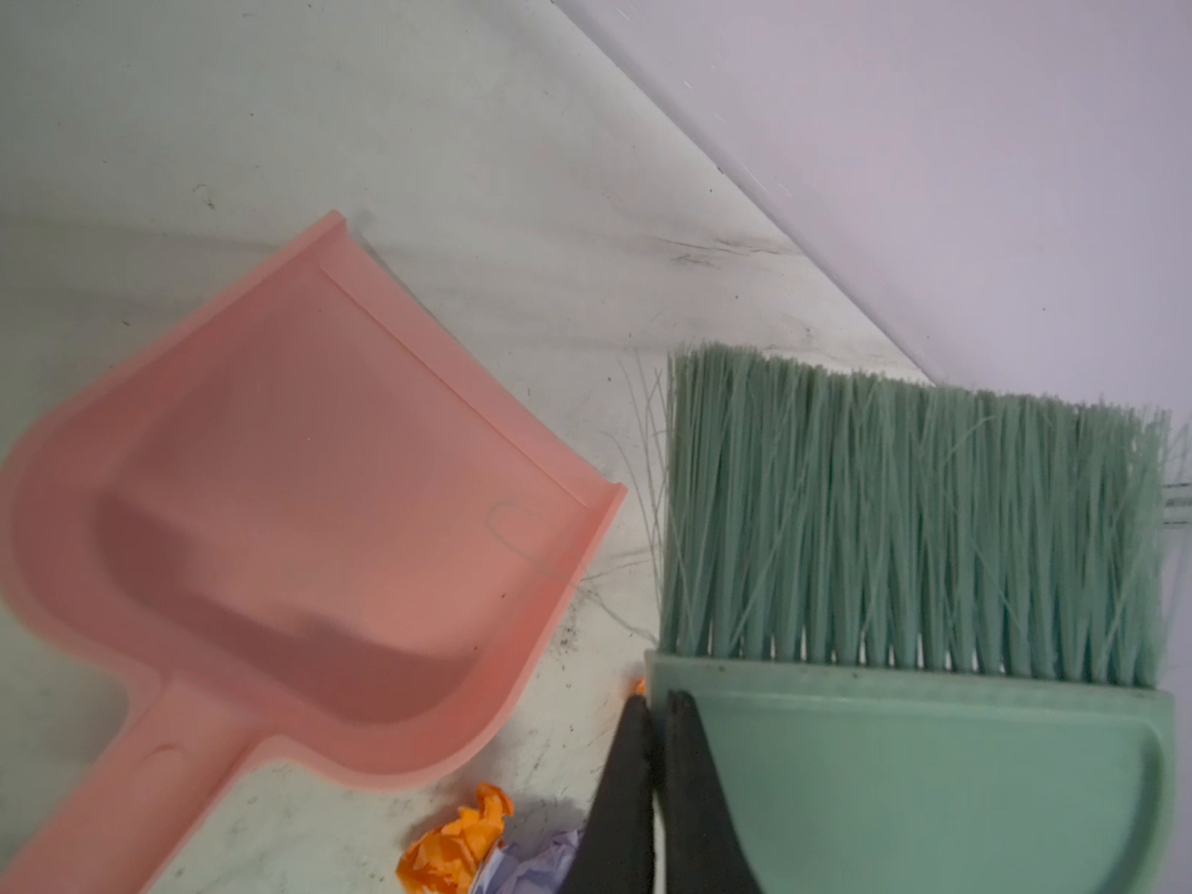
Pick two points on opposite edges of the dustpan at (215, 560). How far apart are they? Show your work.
Actual size ≈ 13.1 cm
Edges: (91, 385), (376, 789)
Apparent size = √((376 − 91)² + (789 − 385)²) = 494 px
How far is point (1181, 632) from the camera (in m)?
0.473
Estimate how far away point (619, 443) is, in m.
0.238
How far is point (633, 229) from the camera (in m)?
0.261
